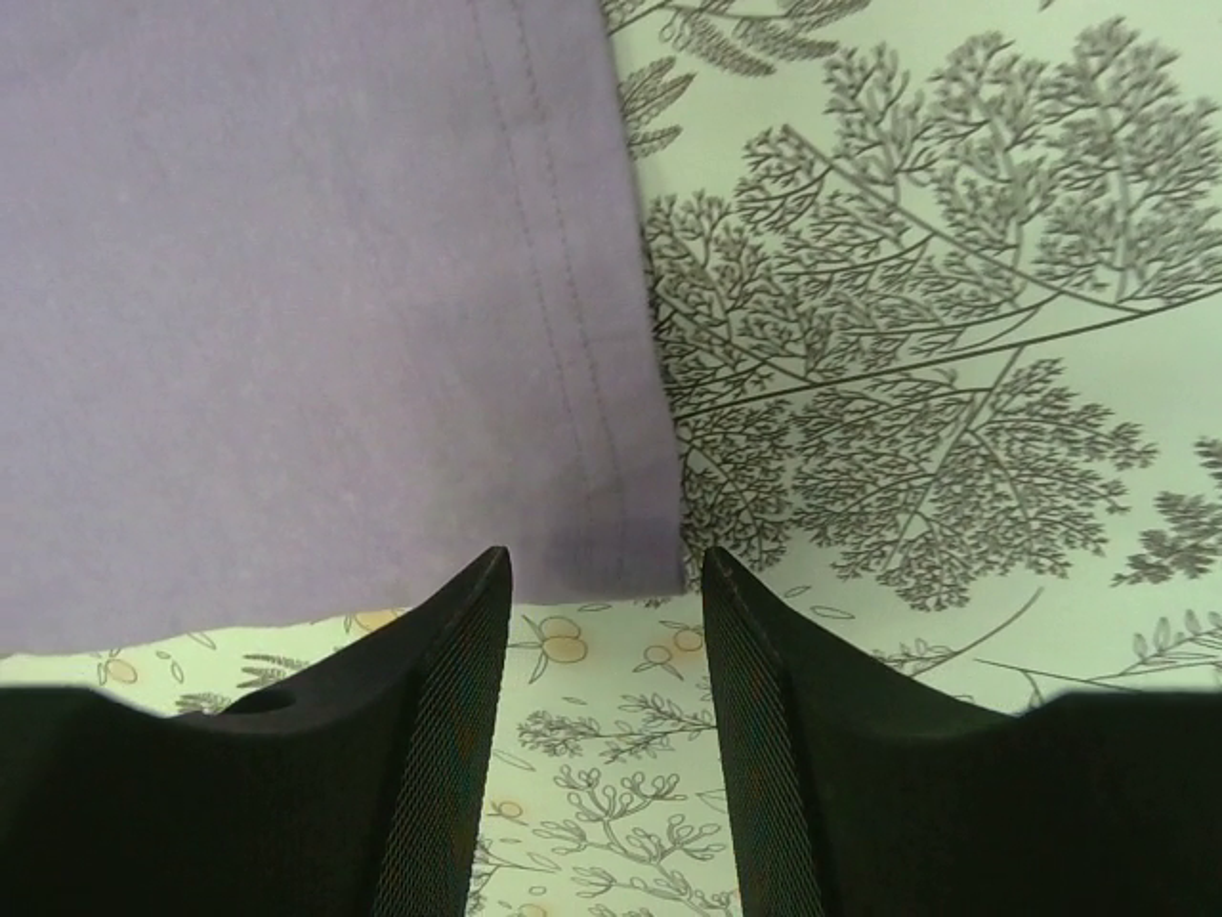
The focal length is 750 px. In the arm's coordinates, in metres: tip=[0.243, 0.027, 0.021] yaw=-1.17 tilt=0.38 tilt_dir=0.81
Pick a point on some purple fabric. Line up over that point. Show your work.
Purple fabric: at (329, 348)
Spot straight below the gripper: (615, 527)
Error right in the picture: about -0.057 m
Error up in the picture: about 0.037 m
Picture right, in the arm's axes = (cos(yaw), sin(yaw)) = (cos(-1.17), sin(-1.17)) = (0.390, -0.921)
Picture up, in the arm's axes = (-sin(yaw), cos(yaw)) = (0.921, 0.390)
Move = error right * picture right + error up * picture up = -0.057 * (0.390, -0.921) + 0.037 * (0.921, 0.390) = (0.012, 0.067) m
New position = tip + move = (0.243, 0.027) + (0.012, 0.067) = (0.255, 0.094) m
Distance to move = sqrt(0.012^2 + 0.067^2) = 0.068 m
Already lined up (within 0.02 m)? 0.068 >= 0.02, so no
